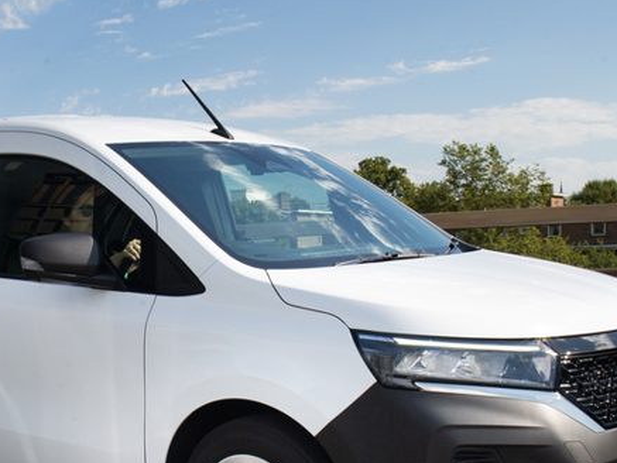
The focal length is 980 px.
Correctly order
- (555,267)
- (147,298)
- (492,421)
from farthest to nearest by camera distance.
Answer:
1. (555,267)
2. (147,298)
3. (492,421)

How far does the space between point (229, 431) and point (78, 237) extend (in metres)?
0.88

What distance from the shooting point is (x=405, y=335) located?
2873 mm

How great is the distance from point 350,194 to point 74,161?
121 centimetres

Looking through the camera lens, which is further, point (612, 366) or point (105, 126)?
point (105, 126)

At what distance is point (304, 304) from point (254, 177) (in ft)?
3.55

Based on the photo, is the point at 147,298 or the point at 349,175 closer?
the point at 147,298

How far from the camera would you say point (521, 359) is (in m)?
2.89

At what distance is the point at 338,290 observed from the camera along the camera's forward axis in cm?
306

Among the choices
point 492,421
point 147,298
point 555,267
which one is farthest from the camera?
point 555,267

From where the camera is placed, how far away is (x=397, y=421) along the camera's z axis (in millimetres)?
2810

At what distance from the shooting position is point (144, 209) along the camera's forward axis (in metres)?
3.50

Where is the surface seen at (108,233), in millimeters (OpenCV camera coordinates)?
(-752, 8, 3619)

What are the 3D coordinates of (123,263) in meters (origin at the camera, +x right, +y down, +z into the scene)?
(-0.68, 0.12, 3.54)

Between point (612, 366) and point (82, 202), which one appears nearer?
point (612, 366)

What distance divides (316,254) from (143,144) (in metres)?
0.89

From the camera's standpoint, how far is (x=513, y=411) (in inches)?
111

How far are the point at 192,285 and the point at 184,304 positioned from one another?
0.22ft

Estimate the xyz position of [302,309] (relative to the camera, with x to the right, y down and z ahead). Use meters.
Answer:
(-0.02, 0.24, 3.02)

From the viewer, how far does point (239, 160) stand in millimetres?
4080

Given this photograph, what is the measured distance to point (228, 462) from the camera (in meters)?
3.13

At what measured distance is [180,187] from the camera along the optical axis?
3.63 meters

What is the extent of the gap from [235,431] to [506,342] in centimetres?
89
